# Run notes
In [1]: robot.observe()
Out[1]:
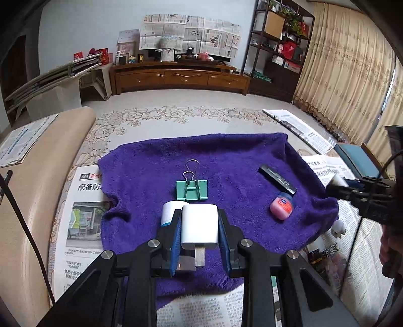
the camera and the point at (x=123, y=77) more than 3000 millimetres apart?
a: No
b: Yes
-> a
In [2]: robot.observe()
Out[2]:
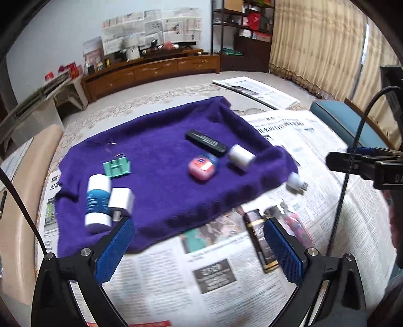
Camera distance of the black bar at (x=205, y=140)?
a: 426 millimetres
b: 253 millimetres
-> b
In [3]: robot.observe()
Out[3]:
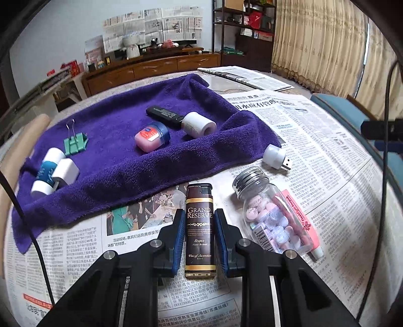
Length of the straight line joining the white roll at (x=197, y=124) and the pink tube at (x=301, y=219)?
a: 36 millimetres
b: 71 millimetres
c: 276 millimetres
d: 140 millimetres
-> d
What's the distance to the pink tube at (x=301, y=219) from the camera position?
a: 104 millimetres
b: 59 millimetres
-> a
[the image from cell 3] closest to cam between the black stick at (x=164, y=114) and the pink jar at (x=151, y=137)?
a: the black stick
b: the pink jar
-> b
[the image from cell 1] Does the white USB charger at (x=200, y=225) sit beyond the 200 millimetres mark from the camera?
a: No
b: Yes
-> a
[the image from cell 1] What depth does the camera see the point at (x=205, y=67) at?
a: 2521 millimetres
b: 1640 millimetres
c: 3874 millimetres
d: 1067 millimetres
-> b
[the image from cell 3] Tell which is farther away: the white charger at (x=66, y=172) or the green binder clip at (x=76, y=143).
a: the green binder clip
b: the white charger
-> a
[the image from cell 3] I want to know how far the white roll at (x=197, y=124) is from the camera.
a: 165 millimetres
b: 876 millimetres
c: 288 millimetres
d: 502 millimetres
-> a
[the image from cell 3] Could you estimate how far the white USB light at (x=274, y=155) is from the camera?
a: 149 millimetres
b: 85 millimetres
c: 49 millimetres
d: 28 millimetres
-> a
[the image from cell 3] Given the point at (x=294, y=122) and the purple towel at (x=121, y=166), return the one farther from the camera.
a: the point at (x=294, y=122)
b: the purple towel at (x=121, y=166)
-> a
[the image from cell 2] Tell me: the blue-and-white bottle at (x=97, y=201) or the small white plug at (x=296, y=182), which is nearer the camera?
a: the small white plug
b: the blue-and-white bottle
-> b
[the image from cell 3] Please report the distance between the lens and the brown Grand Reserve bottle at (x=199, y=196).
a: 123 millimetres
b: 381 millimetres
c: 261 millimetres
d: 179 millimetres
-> a
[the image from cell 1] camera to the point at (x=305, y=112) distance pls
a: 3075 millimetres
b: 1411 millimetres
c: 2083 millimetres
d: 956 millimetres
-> c
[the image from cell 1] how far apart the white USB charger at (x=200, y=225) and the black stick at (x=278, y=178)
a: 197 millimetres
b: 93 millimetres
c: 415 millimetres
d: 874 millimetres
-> a
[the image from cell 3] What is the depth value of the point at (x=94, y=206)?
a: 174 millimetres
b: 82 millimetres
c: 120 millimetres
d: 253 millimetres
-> c
